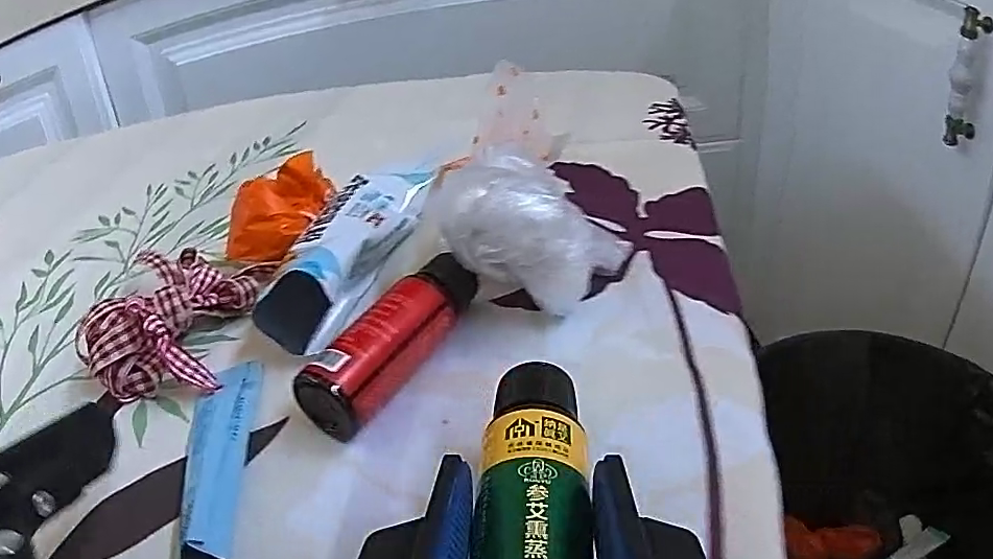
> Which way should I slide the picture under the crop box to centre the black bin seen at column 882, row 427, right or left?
Left
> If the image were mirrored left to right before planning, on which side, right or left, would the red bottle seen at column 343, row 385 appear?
Right
